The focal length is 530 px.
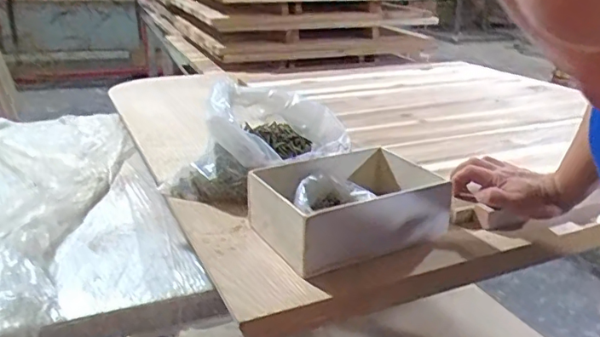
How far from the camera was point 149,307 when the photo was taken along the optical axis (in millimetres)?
594

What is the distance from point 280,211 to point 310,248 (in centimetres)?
5.5

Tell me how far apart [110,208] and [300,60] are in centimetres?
90.5

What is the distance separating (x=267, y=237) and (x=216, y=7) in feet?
3.600

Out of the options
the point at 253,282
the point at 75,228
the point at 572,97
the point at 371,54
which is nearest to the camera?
the point at 253,282

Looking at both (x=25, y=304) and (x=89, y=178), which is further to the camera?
(x=89, y=178)

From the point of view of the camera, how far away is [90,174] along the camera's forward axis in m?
0.885

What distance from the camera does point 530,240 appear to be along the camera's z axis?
608 mm

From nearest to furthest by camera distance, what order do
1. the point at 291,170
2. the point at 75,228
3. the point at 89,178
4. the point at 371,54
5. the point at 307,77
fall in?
the point at 291,170 → the point at 75,228 → the point at 89,178 → the point at 307,77 → the point at 371,54

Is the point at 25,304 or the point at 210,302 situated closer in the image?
the point at 25,304

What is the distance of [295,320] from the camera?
1.623 ft

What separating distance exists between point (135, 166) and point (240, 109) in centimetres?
27.8

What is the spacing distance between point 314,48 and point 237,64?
0.286 meters

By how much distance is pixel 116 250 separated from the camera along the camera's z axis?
68.3cm

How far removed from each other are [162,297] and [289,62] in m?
1.061

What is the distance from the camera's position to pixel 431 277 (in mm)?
555

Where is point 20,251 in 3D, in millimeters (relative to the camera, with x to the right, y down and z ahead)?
(-322, 96, 615)

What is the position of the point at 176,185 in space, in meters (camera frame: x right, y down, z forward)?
(-0.169, 0.023, 0.733)

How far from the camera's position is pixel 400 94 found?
48.99 inches

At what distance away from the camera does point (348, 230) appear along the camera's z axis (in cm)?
54.0

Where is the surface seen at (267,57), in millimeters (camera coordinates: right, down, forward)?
(-94, -320, 1537)

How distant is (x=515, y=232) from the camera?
24.43 inches

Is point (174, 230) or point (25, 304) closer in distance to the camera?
point (25, 304)
